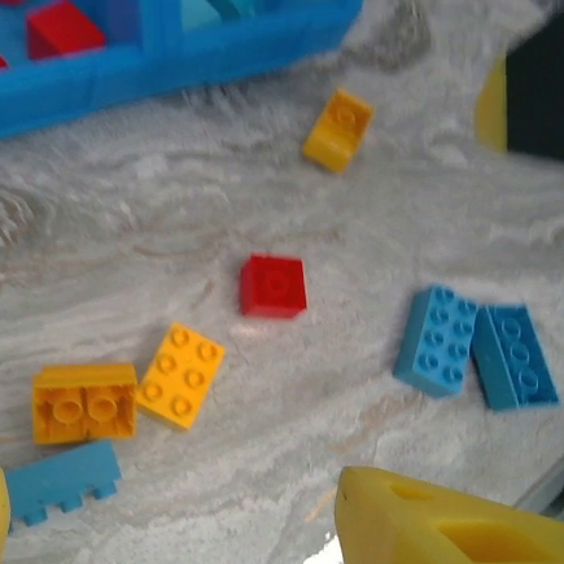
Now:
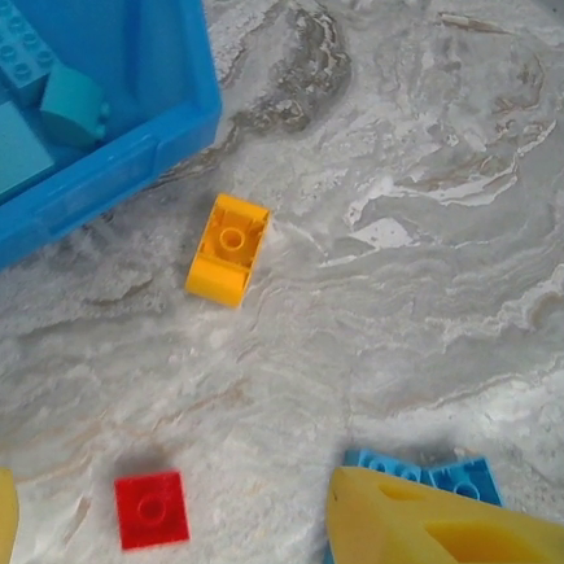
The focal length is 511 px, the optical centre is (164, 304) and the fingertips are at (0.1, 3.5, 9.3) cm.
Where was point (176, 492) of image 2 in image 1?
[298, 274]
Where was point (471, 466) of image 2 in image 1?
[516, 312]
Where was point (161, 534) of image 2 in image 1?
[283, 302]
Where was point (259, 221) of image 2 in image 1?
[368, 110]
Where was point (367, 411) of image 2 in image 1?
[431, 270]
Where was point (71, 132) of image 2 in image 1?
[227, 8]
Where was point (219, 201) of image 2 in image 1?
[339, 90]
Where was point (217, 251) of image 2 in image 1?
[335, 121]
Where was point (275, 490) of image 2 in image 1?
[360, 309]
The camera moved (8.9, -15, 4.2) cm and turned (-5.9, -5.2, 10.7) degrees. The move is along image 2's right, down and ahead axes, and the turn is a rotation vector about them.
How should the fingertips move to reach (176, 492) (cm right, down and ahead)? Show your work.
Same point in image 1: (298, 274)
Lens distortion: small
Without the rotation = (298, 274) rotated by (5.9, 5.2, -10.7) degrees = (338, 189)
Parallax in y = 189 - 492 = -303 px
Pixels from centre = 189 - 304 = -115 px
Depth = (focal length · move down - pixels from centre · move ahead) / parallax = (511 · (-15) - (-115) · 4.2) / (-303) = (-7665 - (-483)) / (-303) = -7182 / (-303) = 23.7 cm
Right of the camera = (x - centre x) · depth / focal length = (176 - 164) · 23.7 / 511 = 0.6 cm
Down from the camera = (y - centre y) · depth / focal length = (492 - 304) · 23.7 / 511 = 8.7 cm
Offset = (right, down, depth) - fingertips = (0.6, 8.7, 23.7) - (0.1, 3.5, 9.3) = (0.5, 5.2, 14.4) cm
Between the fingers? no
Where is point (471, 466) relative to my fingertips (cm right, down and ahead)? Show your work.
Same point in image 1: (516, 312)
Lens distortion: small
Without the rotation = (516, 312) rotated by (5.9, 5.2, -10.7) degrees = (583, 183)
Parallax in y = 183 - 466 = -283 px
Pixels from centre = 183 - 304 = -121 px
Depth = (focal length · move down - pixels from centre · move ahead) / parallax = (511 · (-15) - (-121) · 4.2) / (-283) = (-7665 - (-508.2)) / (-283) = -7156.8 / (-283) = 25.3 cm
Right of the camera ≈ 15.4 cm
Down from the camera ≈ 8.1 cm
Offset = (right, down, depth) - fingertips = (15.4, 8.1, 25.3) - (0.1, 3.5, 9.3) = (15.3, 4.6, 16.0) cm
Between the fingers? no
